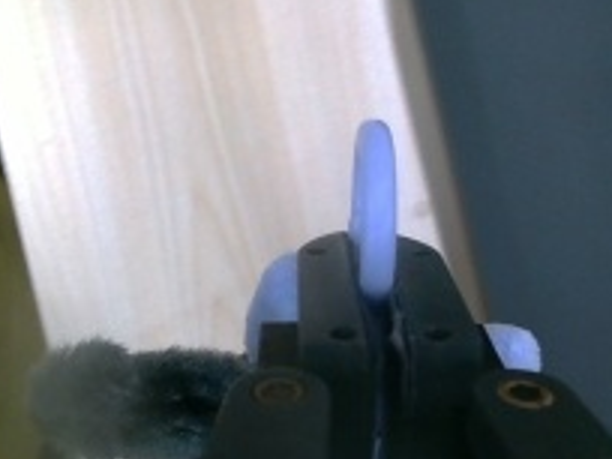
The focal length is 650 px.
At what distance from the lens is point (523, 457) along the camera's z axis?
0.060m

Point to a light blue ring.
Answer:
(370, 190)

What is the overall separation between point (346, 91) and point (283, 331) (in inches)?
6.26

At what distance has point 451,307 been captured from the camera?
0.286 ft

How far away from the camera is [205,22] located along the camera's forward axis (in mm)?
238

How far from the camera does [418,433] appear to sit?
7.6cm

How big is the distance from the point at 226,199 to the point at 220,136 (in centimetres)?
2.3

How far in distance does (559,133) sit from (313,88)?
0.286 feet

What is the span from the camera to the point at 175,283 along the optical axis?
245 mm

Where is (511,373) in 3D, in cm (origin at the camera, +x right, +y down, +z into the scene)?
(2.4, 1.7, 7.4)

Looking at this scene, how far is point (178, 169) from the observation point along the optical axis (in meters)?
0.242

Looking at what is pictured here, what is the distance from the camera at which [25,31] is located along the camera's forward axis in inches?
9.64

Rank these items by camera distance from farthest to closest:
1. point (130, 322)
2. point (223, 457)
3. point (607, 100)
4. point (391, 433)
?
point (130, 322)
point (607, 100)
point (391, 433)
point (223, 457)

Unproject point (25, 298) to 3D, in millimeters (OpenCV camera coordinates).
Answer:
(-135, 33, 312)

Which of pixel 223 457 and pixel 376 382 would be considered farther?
pixel 376 382

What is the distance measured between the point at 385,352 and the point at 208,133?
0.166 meters

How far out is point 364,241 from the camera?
0.337 feet

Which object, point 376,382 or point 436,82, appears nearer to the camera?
point 376,382
